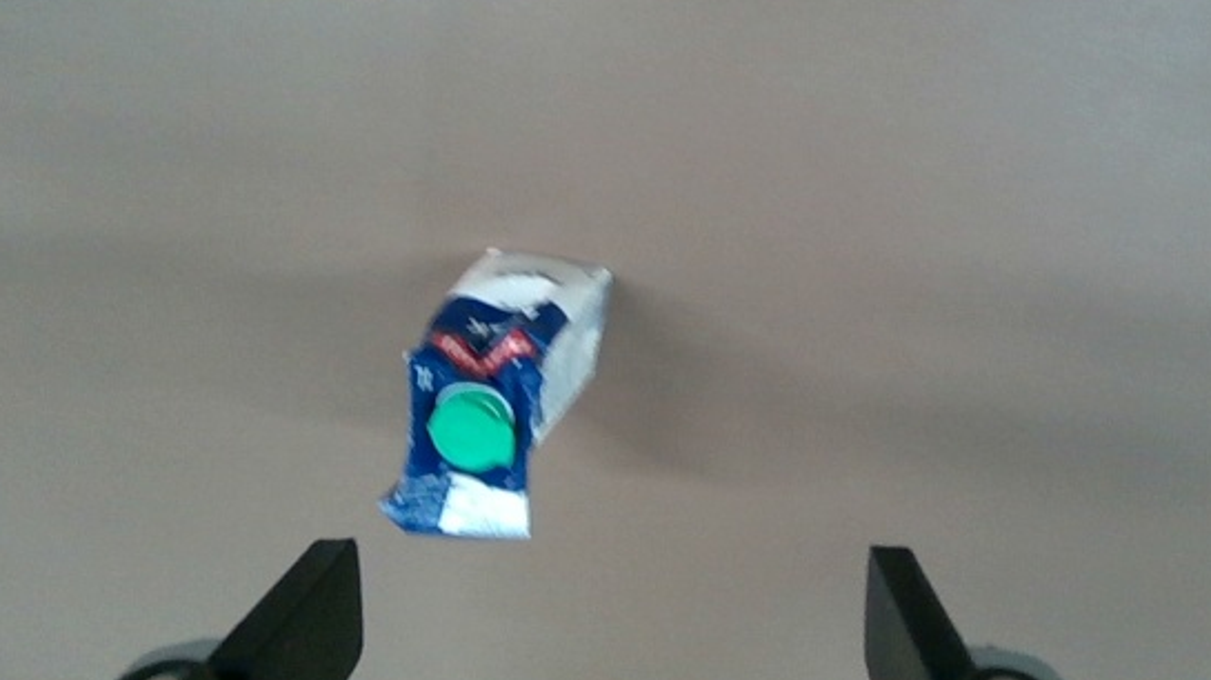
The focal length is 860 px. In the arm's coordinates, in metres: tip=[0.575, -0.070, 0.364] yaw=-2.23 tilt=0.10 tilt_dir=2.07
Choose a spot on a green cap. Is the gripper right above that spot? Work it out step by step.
Green cap: at (474, 423)
Spot straight below the gripper: (678, 229)
Gap right in the image: about -0.076 m
Gap up in the image: about -0.044 m
Image right, in the arm's axes = (cos(yaw), sin(yaw)) = (cos(-2.23), sin(-2.23)) = (-0.612, -0.790)
Image up, in the arm's axes = (-sin(yaw), cos(yaw)) = (0.790, -0.612)
Move = gap right * image right + gap up * image up = -0.076 * (-0.612, -0.790) + (-0.044) * (0.790, -0.612) = (0.012, 0.087) m
Target = tip + move = (0.575, -0.070) + (0.012, 0.087) = (0.587, 0.017) m
Length of the move = sqrt(0.012^2 + 0.087^2) = 0.088 m
Lined up (within 0.02 m)? 0.088 >= 0.02, so no
